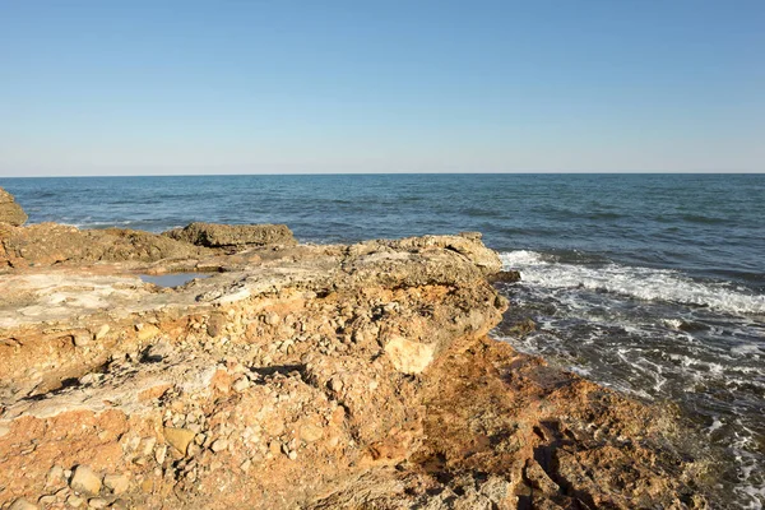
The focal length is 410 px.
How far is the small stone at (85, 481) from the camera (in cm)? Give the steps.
Edges: (71, 475), (101, 486)
Physical size ≈ 22.8 cm
Size in the image = √((101 - 71)² + (486 - 475)²) = 32 px
Distance = focal length · physical size / size in the image = 410 · 22.8 / 32 = 292.1 cm
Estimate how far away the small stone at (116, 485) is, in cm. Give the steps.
Edges: (103, 483), (130, 483)
Physical size ≈ 19.6 cm
Size in the image = 130 - 103 = 27 px
Distance = focal length · physical size / size in the image = 410 · 19.6 / 27 = 297.6 cm
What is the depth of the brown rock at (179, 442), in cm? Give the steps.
Edges: (163, 435), (195, 435)
Physical size ≈ 26.5 cm
Size in the image = 195 - 163 = 32 px
Distance = focal length · physical size / size in the image = 410 · 26.5 / 32 = 339.5 cm
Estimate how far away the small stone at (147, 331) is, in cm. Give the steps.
Edges: (136, 331), (159, 331)
Physical size ≈ 27.7 cm
Size in the image = 159 - 136 = 23 px
Distance = focal length · physical size / size in the image = 410 · 27.7 / 23 = 493.8 cm
